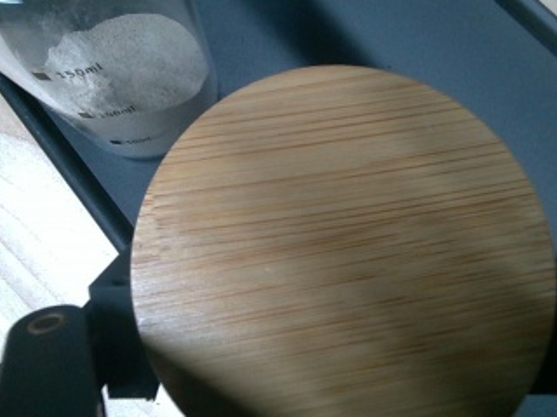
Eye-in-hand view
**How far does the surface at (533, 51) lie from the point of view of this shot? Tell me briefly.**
About 16.2 centimetres.

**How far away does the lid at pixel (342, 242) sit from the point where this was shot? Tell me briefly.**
About 5.6 centimetres from the camera.

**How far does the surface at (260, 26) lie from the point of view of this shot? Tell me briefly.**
16.8 centimetres from the camera.

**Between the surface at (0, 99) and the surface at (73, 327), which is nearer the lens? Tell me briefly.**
the surface at (73, 327)

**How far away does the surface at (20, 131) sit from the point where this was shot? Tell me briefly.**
Estimated at 17.4 centimetres.

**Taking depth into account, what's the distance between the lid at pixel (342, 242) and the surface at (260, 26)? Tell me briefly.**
14.3 centimetres

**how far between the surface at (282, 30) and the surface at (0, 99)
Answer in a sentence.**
They're about 13.5 centimetres apart.

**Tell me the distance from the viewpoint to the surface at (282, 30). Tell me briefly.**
About 16.8 centimetres from the camera.

